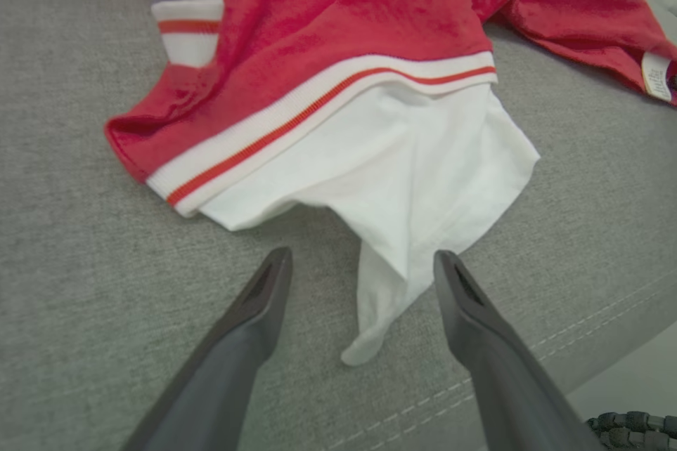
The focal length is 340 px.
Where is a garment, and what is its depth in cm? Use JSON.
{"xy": [322, 106], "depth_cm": 13.3}
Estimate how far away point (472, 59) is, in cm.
16.6
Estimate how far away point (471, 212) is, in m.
0.141
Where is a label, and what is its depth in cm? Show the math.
Position in the image: (656, 64)
Edge pixels: (655, 54), (657, 98)
Size in the image = √((657 − 655)² + (98 − 54)²) = 44 px
Actual size ≈ 3.1 cm
Depth = focal length × actual size / size in the image = 340 × 3.1 / 44 = 24.0 cm
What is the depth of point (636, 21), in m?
0.220
